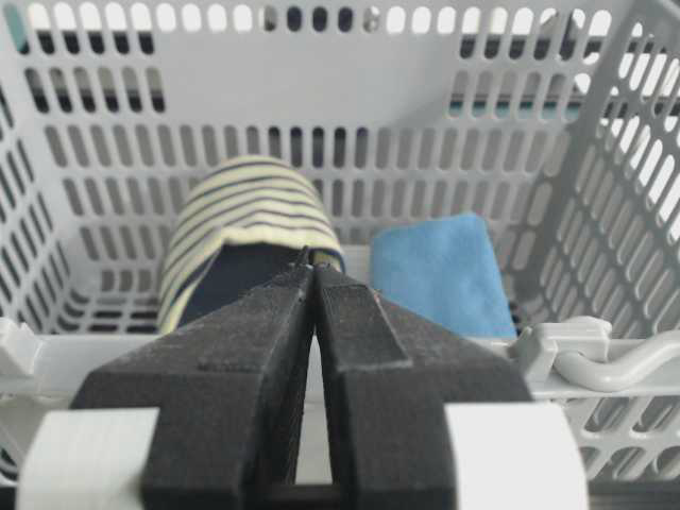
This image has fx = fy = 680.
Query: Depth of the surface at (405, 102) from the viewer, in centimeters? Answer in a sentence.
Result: Judging by eye, the surface at (405, 102) is 43.6 centimetres from the camera.
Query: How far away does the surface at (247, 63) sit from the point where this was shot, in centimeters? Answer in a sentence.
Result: The range from the camera to the surface at (247, 63) is 41.2 centimetres.
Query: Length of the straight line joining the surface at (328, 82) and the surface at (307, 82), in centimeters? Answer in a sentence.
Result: The distance separating the surface at (328, 82) and the surface at (307, 82) is roughly 1.3 centimetres.
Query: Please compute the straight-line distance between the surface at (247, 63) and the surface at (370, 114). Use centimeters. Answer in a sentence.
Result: The distance separating the surface at (247, 63) and the surface at (370, 114) is roughly 8.6 centimetres.
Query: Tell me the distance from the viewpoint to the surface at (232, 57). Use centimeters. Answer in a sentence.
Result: The z-distance from the camera to the surface at (232, 57) is 40.9 centimetres.
